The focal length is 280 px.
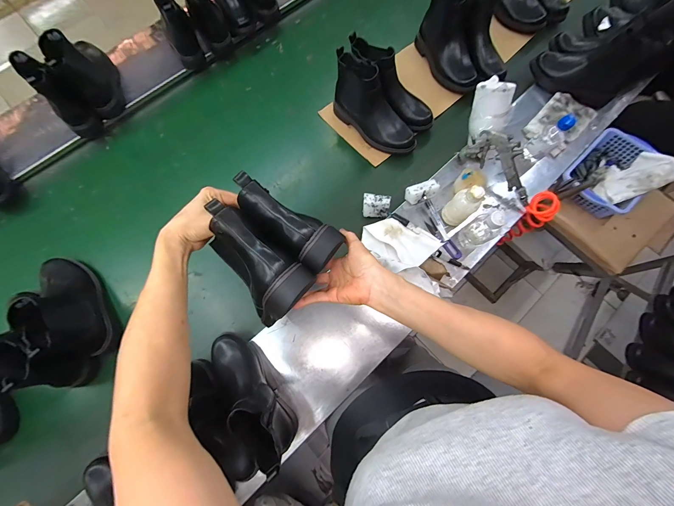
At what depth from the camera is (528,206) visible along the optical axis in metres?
0.718

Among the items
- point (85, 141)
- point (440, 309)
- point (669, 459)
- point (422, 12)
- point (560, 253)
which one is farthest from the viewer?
point (560, 253)

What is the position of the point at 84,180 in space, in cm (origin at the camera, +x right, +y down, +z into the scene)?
(-70.0, -20.2, 78.5)

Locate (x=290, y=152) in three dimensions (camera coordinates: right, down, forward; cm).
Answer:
(-13.8, -29.5, 83.2)

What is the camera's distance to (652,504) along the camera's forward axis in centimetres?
16.6

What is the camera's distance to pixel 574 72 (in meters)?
0.800

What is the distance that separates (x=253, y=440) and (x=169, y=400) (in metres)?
0.246

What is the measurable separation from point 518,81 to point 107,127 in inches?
50.07

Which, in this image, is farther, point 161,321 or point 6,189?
point 6,189

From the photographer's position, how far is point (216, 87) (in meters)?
0.892

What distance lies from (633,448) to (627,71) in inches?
43.44

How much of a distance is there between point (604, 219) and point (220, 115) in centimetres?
113.9

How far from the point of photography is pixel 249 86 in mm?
885

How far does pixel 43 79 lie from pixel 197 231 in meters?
0.700

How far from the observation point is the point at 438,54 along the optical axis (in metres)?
0.864

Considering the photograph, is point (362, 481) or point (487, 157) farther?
point (487, 157)

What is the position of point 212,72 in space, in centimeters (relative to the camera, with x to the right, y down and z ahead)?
(-40.4, -58.3, 91.6)

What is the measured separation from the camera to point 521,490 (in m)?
0.198

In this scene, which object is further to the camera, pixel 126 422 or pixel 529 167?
pixel 529 167

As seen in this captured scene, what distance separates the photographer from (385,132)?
791 mm

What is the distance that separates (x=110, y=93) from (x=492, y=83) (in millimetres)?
1015

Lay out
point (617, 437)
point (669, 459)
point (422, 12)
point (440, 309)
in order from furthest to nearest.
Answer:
point (422, 12) → point (440, 309) → point (617, 437) → point (669, 459)

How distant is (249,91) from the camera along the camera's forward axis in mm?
884
